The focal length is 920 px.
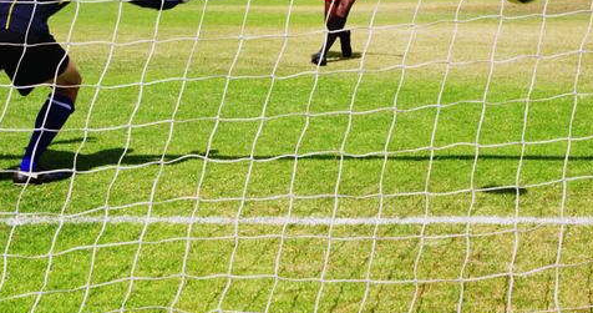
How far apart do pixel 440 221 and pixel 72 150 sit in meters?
3.01

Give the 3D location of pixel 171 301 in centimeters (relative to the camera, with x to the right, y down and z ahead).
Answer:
(-53, 62, 388)

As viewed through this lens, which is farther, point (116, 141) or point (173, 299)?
point (116, 141)

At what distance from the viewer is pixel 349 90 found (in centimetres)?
904

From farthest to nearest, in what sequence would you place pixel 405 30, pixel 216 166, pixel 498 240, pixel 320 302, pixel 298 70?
pixel 405 30 > pixel 298 70 > pixel 216 166 > pixel 498 240 > pixel 320 302

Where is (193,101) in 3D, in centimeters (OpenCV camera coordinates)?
(-96, -51, 851)

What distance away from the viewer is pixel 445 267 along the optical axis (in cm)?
427

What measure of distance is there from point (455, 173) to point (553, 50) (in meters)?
6.78

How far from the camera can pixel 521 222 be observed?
496 centimetres

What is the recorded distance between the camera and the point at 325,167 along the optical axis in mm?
6115

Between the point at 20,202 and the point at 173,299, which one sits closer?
the point at 173,299

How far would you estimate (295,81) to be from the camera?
9.58 meters

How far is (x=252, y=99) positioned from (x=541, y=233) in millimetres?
4248

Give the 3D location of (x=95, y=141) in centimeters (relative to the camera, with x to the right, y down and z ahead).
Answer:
(-154, -11, 695)

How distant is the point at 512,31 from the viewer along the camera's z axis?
14.2 metres

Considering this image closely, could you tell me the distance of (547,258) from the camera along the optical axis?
14.5 feet

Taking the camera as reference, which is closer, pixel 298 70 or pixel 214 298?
pixel 214 298

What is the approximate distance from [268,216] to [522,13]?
13699 mm

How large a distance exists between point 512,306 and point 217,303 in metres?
1.24

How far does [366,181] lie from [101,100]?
3.68 m

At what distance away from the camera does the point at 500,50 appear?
12.0 meters

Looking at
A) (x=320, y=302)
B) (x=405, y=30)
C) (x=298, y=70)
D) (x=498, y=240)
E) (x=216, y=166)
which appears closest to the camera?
(x=320, y=302)

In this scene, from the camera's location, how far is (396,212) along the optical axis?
16.9 ft
